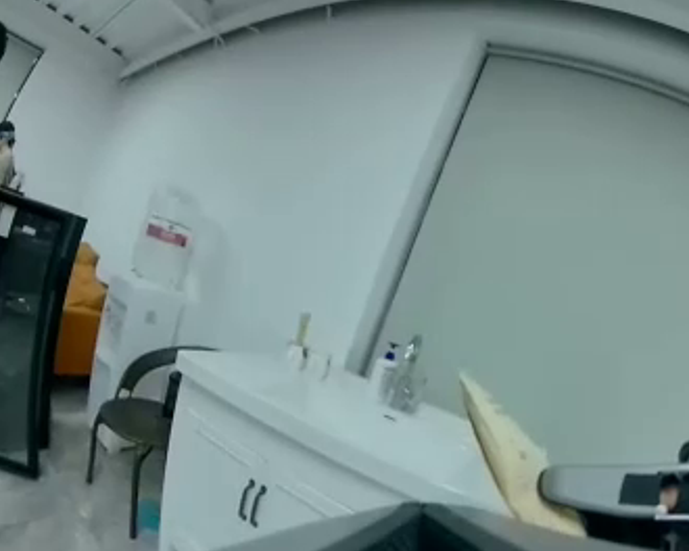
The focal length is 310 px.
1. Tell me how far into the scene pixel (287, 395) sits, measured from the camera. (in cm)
The camera is 81.3 centimetres from pixel (287, 395).
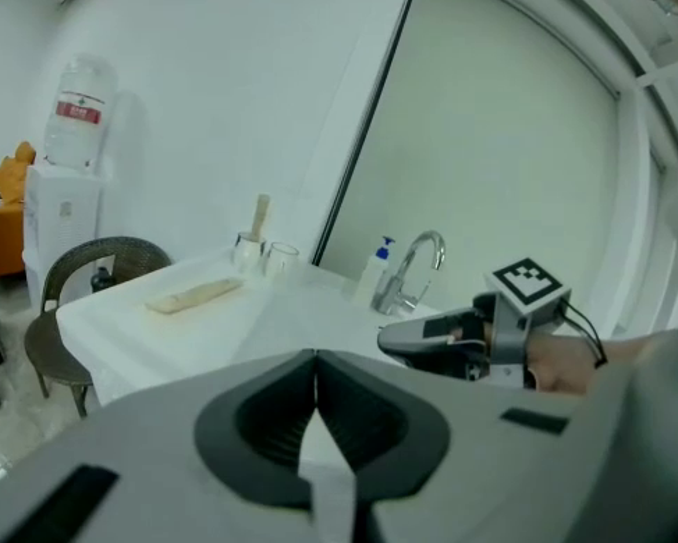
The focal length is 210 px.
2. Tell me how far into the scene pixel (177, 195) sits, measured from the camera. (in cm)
The camera is 58.0 centimetres from pixel (177, 195).
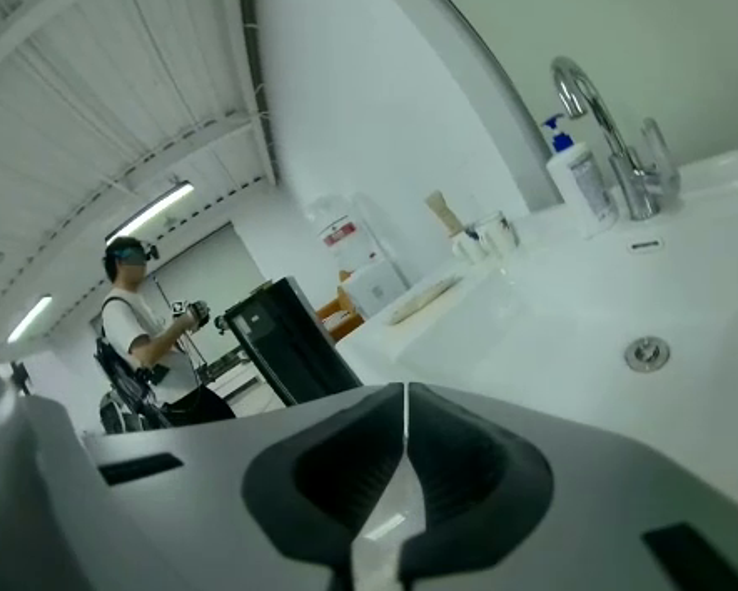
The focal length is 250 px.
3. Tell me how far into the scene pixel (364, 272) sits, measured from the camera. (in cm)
The camera is 141.5 centimetres from pixel (364, 272).
